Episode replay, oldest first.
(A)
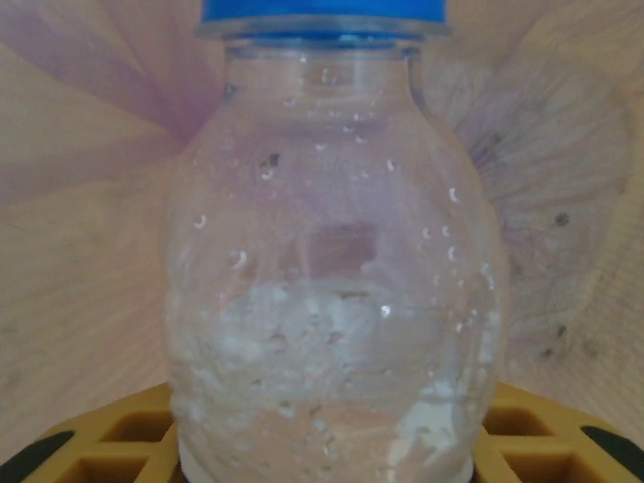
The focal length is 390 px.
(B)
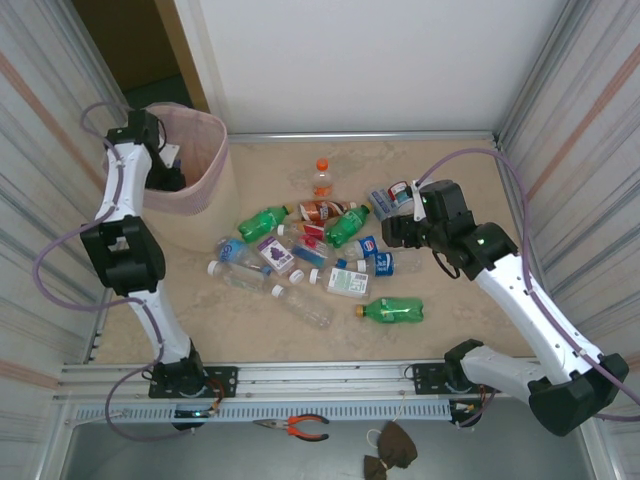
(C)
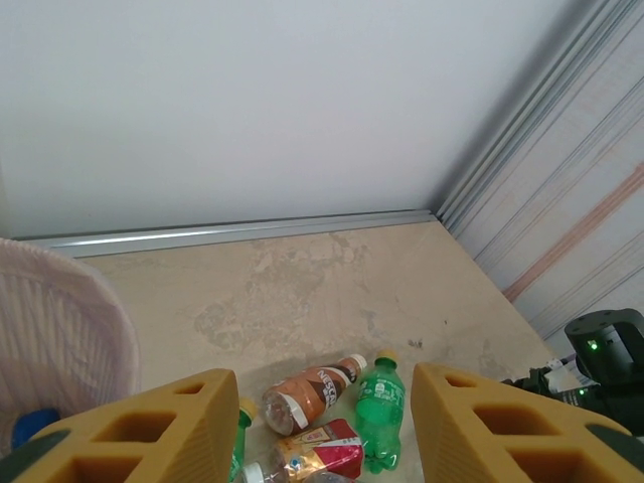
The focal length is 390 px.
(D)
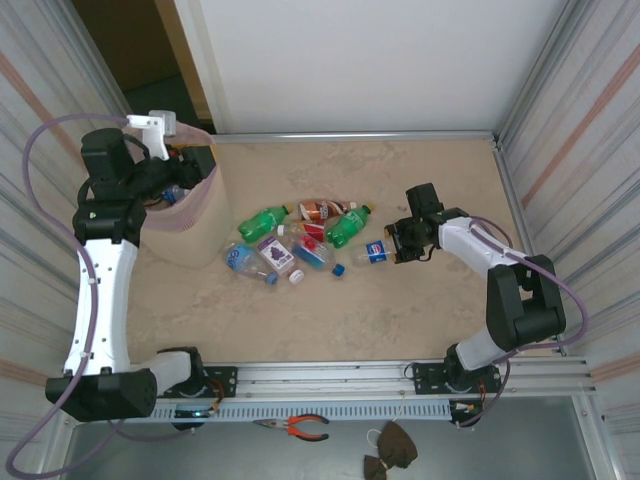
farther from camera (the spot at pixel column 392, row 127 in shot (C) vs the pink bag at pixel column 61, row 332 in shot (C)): spot at pixel column 392, row 127 in shot (C)
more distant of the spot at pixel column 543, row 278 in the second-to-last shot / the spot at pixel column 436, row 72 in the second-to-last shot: spot at pixel column 543, row 278 in the second-to-last shot
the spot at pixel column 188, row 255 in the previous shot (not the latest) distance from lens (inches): 24.3
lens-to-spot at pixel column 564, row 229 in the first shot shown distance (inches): 8.6
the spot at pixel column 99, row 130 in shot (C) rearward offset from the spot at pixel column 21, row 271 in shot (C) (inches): 13.1
